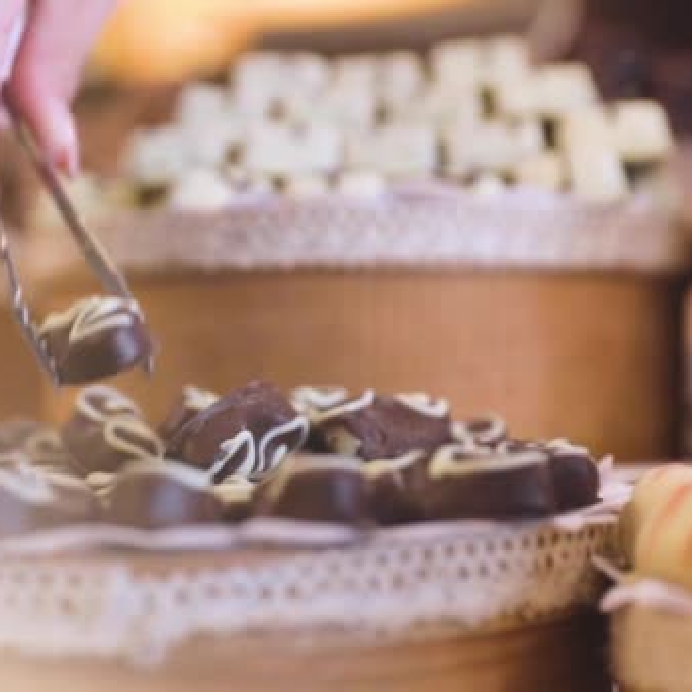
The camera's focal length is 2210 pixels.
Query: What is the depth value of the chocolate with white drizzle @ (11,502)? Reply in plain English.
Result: The chocolate with white drizzle @ (11,502) has a depth from the camera of 50.5 centimeters.
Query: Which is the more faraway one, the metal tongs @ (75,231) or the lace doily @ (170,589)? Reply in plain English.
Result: Between the metal tongs @ (75,231) and the lace doily @ (170,589), the greater distance from the camera belongs to the metal tongs.
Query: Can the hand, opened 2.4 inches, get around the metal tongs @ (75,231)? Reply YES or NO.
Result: YES
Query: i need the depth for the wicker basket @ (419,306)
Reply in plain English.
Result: The wicker basket @ (419,306) sits 86.4 centimeters from the camera.
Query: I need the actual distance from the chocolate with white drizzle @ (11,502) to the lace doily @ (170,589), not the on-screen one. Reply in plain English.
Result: The chocolate with white drizzle @ (11,502) and the lace doily @ (170,589) sit about 4.4 centimeters from each other.
